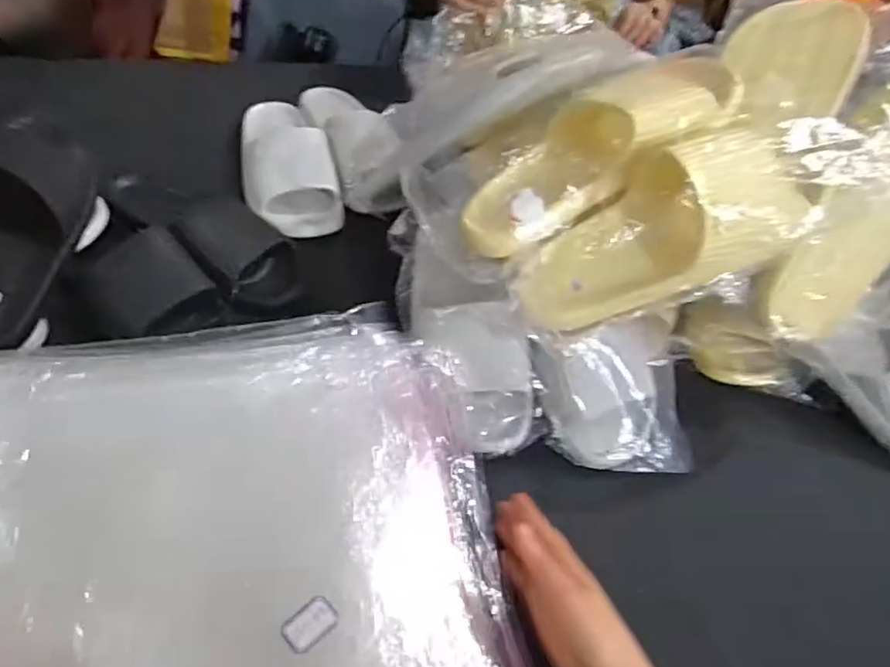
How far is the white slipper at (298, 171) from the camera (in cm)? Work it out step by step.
Opposite edges: (290, 103), (290, 239)
Real size across the view ~ 17.3 cm
Size in pixels = 239 - 103 = 136 px
Focal length ~ 600 px
Distance = focal length * real size / size in pixels = 600 * 17.3 / 136 = 76.3 cm
